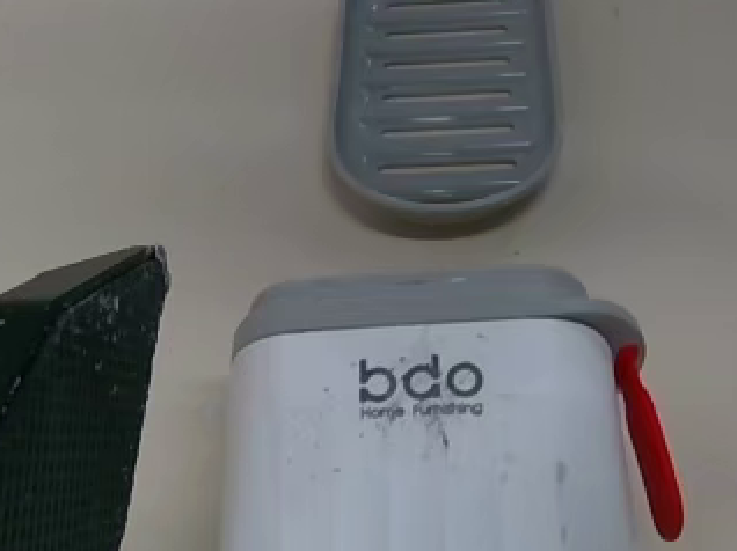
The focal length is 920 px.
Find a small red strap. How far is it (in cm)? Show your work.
Pixel: (661, 482)
Opposite edges: (623, 350), (676, 537)
Apparent size = √((676 − 623)² + (537 − 350)²) = 194 px
Physical size ≈ 3.3 cm
Distance from the camera = focal length × physical size ÷ apparent size = 920 × 3.3 ÷ 194 = 15.6 cm
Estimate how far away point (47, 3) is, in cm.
27.1
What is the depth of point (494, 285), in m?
0.151
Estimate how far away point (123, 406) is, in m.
0.088
